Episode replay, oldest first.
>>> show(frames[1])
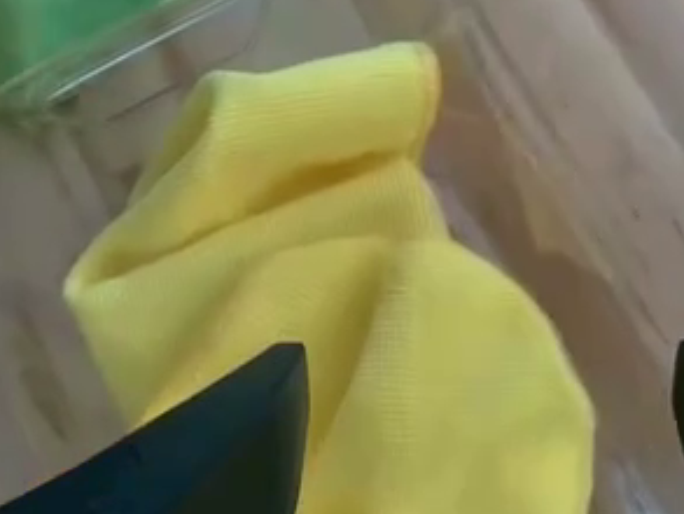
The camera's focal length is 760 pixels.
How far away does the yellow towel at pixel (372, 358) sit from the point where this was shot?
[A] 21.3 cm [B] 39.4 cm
A

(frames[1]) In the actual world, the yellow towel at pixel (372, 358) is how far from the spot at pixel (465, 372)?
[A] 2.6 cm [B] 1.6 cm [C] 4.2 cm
A

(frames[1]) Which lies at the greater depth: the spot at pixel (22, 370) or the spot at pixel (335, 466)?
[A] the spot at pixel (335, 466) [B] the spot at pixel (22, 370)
B

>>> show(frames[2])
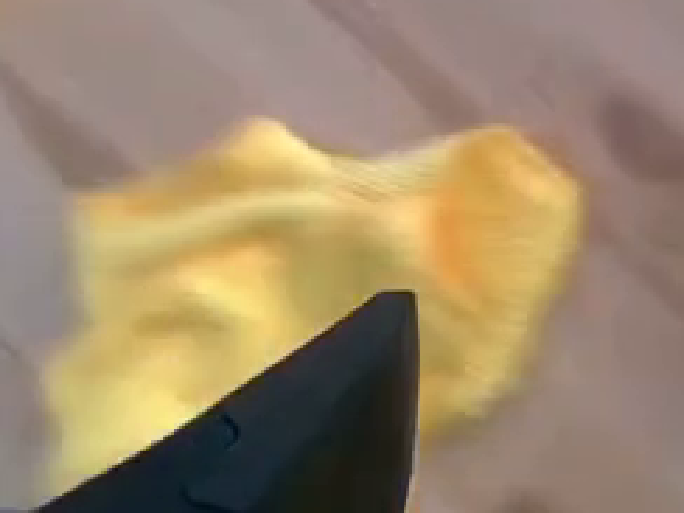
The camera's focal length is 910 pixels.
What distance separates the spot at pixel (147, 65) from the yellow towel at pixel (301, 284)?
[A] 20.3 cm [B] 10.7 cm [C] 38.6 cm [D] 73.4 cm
B

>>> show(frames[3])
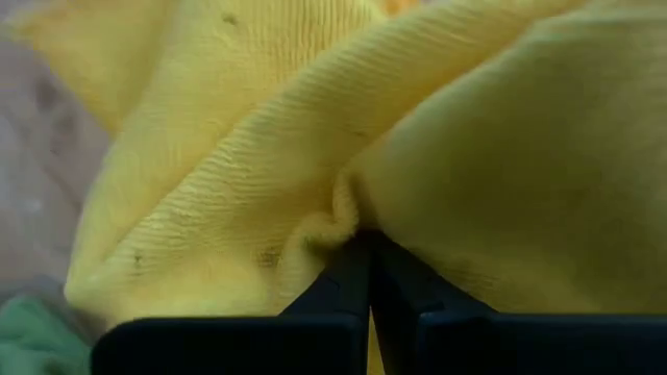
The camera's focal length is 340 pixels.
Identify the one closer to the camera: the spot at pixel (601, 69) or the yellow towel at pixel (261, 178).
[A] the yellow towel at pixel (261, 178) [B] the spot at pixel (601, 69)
B

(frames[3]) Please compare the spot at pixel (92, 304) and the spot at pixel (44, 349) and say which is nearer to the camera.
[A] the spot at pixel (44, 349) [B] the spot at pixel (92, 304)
B

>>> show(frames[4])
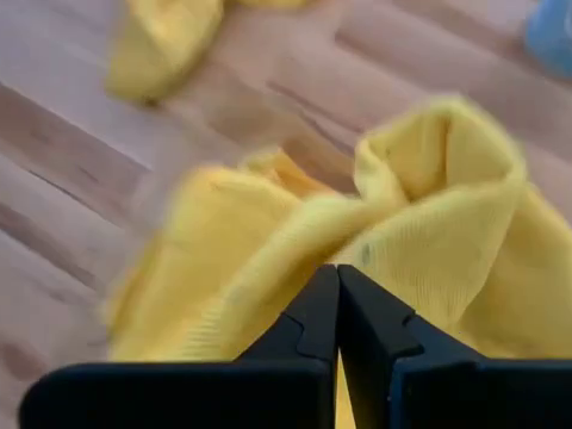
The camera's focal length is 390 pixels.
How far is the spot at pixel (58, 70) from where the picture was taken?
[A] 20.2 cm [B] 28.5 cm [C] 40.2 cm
B

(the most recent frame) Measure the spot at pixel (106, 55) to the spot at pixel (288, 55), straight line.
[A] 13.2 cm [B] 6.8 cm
A

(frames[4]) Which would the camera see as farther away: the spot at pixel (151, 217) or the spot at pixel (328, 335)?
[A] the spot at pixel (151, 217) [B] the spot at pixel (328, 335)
A

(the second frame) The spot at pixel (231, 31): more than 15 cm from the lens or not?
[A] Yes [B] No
A

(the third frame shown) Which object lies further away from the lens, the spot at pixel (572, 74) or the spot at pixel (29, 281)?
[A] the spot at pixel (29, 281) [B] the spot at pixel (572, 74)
A

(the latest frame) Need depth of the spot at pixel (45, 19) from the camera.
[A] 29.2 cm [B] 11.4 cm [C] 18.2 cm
A

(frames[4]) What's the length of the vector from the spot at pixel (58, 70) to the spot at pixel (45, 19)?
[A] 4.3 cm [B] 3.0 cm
A

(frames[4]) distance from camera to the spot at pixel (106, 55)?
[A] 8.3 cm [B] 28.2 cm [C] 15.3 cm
B

